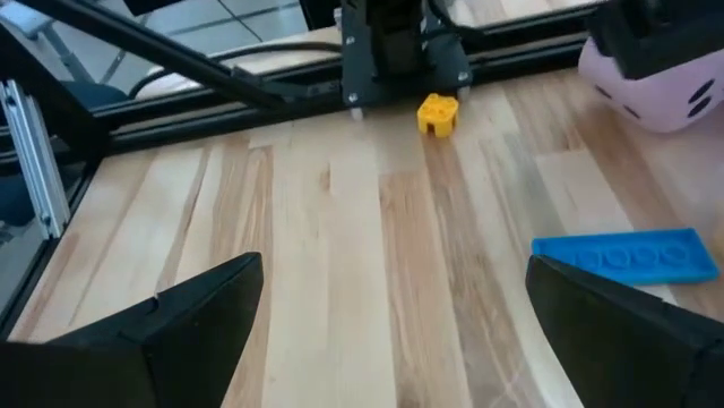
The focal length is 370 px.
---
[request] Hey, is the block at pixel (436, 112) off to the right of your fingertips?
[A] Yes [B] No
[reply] A
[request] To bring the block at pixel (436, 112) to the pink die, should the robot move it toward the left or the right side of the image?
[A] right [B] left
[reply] A
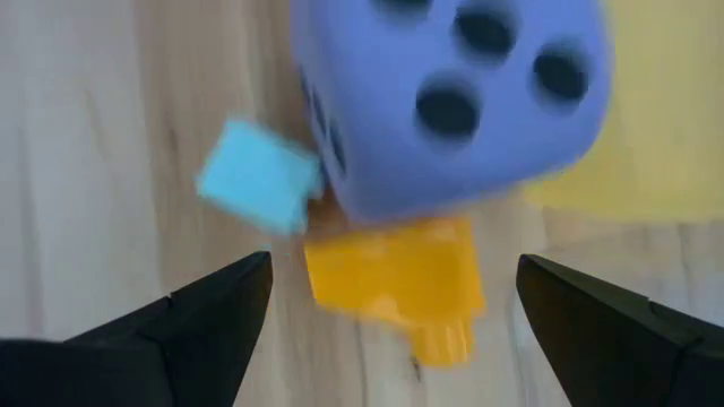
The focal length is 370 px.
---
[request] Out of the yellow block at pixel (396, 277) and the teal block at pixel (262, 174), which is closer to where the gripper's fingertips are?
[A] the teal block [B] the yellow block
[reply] B
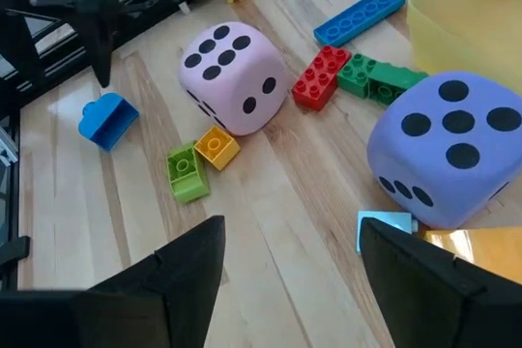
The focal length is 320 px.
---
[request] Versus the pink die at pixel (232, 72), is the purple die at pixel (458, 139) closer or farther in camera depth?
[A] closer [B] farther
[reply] A
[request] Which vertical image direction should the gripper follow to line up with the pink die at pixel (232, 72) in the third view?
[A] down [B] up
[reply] B
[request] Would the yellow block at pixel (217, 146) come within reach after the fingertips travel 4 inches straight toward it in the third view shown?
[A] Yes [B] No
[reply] B
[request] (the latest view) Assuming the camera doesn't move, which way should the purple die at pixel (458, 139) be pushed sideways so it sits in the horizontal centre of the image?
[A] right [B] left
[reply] B
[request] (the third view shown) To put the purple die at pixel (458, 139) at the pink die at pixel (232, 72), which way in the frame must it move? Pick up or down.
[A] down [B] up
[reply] B
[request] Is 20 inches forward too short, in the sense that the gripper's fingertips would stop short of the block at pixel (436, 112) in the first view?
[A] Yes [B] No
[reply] B
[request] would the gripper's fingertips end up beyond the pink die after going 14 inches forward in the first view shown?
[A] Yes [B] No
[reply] A
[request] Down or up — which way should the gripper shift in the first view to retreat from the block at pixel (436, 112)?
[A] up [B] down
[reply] B
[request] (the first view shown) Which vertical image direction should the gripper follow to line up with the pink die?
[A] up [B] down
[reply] A
